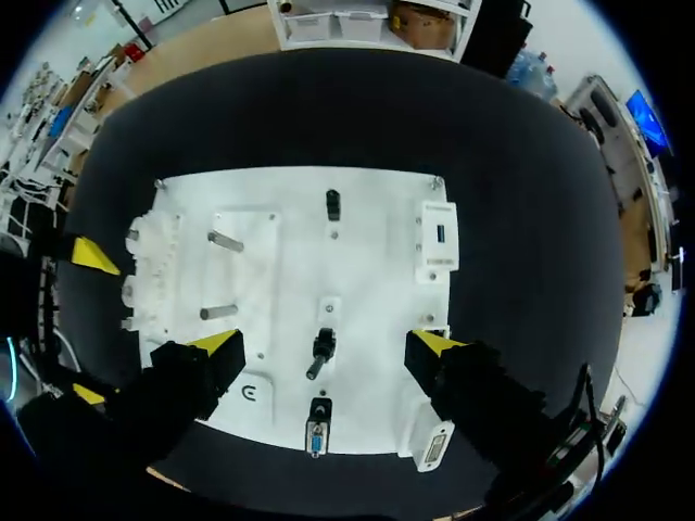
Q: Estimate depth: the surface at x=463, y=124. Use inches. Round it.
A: 7in.
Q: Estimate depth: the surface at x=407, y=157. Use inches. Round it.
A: 7in.
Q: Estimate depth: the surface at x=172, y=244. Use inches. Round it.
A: 7in.
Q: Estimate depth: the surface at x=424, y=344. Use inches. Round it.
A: 3in.
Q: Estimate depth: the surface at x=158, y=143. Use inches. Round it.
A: 9in.
